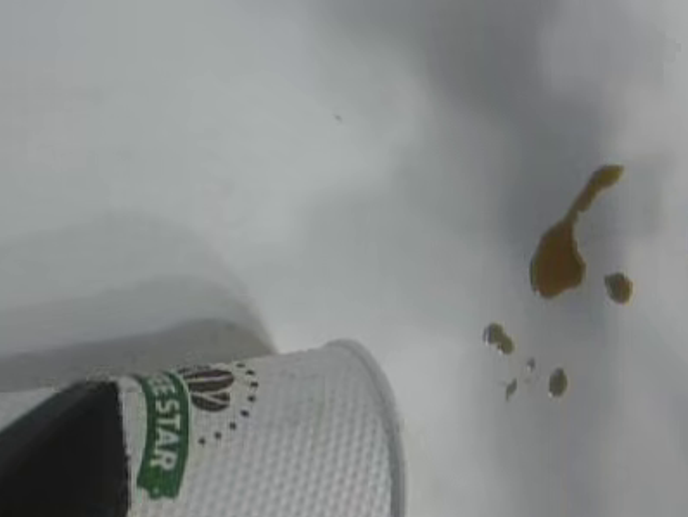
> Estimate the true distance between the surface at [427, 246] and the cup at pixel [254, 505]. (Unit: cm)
roughly 15.7 cm
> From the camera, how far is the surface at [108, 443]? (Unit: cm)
roughly 11.9 cm
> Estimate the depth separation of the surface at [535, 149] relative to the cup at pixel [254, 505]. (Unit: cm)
roughly 14.9 cm
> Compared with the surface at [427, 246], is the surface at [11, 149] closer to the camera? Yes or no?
yes
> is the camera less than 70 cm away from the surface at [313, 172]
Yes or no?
yes
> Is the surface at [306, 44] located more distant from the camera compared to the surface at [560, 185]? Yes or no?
no
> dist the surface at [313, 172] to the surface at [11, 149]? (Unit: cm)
roughly 10.4 cm
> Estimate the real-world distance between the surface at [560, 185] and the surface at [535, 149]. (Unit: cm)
roughly 2.3 cm
